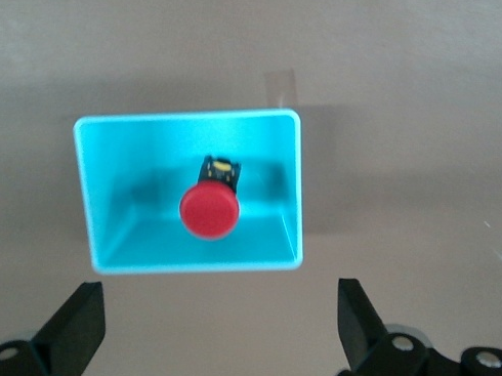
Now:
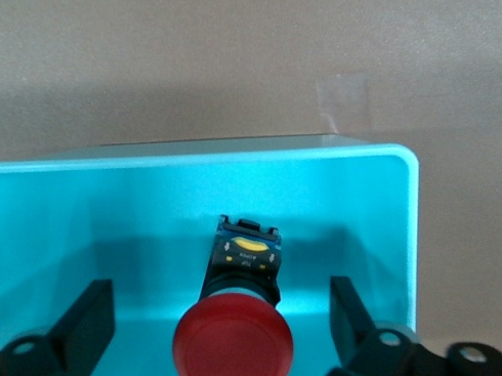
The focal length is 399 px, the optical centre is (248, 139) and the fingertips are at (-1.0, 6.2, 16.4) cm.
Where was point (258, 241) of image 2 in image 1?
[226, 164]
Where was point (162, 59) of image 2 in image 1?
[172, 61]
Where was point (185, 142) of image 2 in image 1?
[186, 110]
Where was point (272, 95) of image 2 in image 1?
[237, 83]
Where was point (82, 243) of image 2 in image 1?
[124, 170]
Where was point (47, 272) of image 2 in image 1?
[109, 184]
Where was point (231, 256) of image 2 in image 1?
[211, 172]
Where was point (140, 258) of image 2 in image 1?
[158, 182]
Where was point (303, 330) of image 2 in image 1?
[253, 224]
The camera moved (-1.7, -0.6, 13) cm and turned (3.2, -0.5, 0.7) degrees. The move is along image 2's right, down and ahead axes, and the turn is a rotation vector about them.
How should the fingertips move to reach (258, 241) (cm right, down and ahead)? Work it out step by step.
Match in image 1: (226, 164)
Lens distortion: small
With the camera's turn undone = (226, 164) rotated by (-3.2, 0.5, -0.7) degrees = (230, 187)
Parallax in y = 187 - 241 = -54 px
Pixels from centre = 187 - 139 = 48 px
Depth = (focal length * move down - pixels from centre * move ahead) / parallax = (399 * (-0.6) - 48 * 13) / (-54) = (-239.4 - 624) / (-54) = -863.4 / (-54) = 16.0 cm
Right of the camera = (x - centre x) * depth / focal length = (258 - 248) * 16.0 / 399 = 0.4 cm
Down from the camera = (y - centre y) * depth / focal length = (241 - 139) * 16.0 / 399 = 4.1 cm
From the fingertips = (right, down, depth) - fingertips = (0.4, 4.1, 16.0) - (-1.0, 6.2, 16.4) = (1.4, -2.1, -0.4) cm
Between the fingers? no
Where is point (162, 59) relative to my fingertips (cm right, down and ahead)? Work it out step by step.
Match in image 1: (172, 61)
Lens distortion: small
With the camera's turn undone = (172, 61) rotated by (-3.2, 0.5, -0.7) degrees = (175, 85)
Parallax in y = 85 - 59 = 26 px
Pixels from centre = 85 - 139 = -54 px
Depth = (focal length * move down - pixels from centre * move ahead) / parallax = (399 * (-0.6) - (-54) * 13) / 26 = (-239.4 - (-702)) / 26 = 462.6 / 26 = 17.8 cm
Right of the camera = (x - centre x) * depth / focal length = (162 - 248) * 17.8 / 399 = -3.8 cm
Down from the camera = (y - centre y) * depth / focal length = (59 - 139) * 17.8 / 399 = -3.6 cm
From the fingertips = (right, down, depth) - fingertips = (-3.8, -3.6, 17.8) - (-1.0, 6.2, 16.4) = (-2.8, -9.8, 1.4) cm
Between the fingers? no
